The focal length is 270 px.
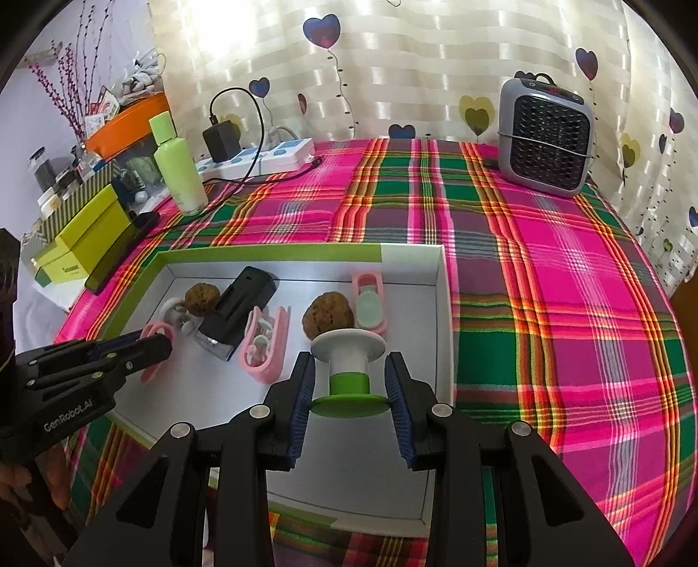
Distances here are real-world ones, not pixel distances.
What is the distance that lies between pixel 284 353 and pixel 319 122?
17.03 inches

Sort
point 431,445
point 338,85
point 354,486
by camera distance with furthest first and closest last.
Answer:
point 338,85
point 354,486
point 431,445

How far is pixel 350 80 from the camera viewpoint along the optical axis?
1.124ft

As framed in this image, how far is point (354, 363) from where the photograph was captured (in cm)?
10.8

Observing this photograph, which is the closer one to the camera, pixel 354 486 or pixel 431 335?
pixel 354 486

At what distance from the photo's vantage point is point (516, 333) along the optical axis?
0.465 ft

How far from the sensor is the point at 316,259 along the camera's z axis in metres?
0.176

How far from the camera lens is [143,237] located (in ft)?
1.012

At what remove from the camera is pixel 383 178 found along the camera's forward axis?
11.49 inches

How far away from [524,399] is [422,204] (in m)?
0.194

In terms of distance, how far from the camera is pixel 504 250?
0.188 m

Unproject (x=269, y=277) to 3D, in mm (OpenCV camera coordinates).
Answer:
(-54, -11, 181)

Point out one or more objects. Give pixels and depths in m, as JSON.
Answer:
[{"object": "grey heater", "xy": [545, 140], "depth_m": 0.194}]

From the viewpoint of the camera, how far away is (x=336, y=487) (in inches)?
4.15

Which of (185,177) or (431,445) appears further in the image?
(185,177)

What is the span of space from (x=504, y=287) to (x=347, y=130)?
40.3 centimetres

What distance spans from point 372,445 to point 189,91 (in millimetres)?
667

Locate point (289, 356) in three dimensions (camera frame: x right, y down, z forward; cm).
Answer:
(-3.5, 3.8, 15.6)
